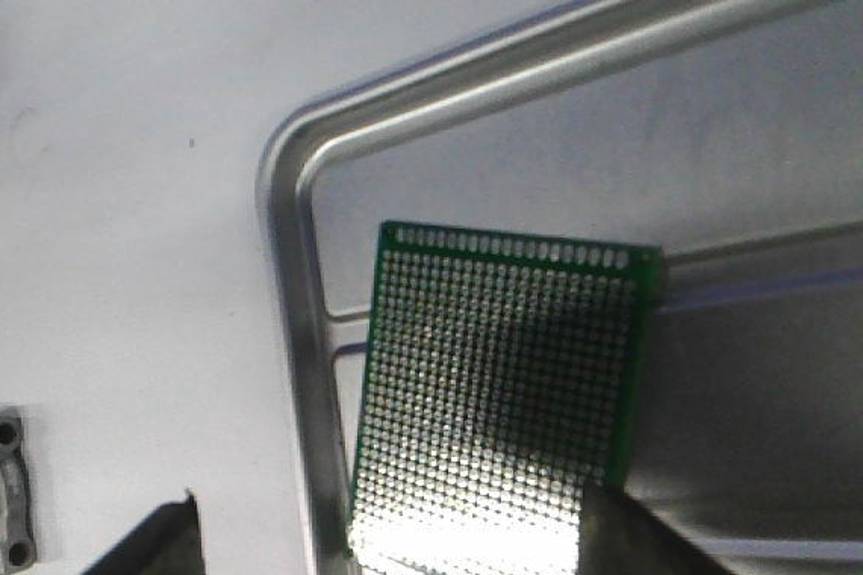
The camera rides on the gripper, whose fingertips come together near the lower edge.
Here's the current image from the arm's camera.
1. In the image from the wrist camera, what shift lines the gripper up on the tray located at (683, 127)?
Move 51 mm to the right and 60 mm up.
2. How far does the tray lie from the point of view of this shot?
Depth: 132 mm.
